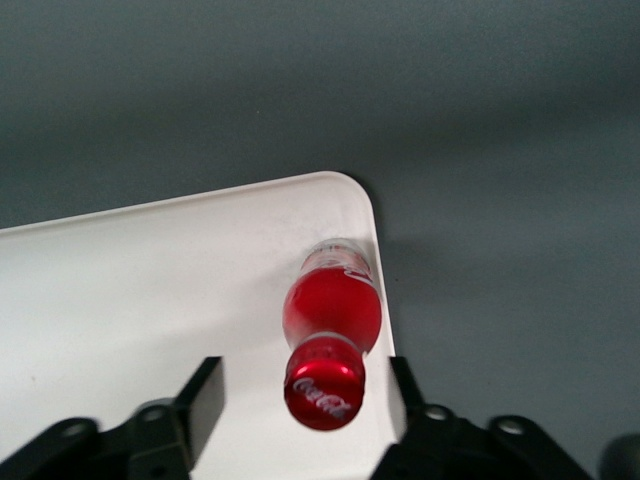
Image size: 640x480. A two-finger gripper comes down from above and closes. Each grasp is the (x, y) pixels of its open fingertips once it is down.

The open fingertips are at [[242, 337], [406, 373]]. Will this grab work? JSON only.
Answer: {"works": true}

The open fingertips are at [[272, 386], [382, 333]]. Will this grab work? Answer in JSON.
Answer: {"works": true}

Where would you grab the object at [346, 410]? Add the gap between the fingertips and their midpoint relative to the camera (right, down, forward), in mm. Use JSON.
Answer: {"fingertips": [[262, 357], [385, 360]], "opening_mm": 52, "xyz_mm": [0, 49, 160]}

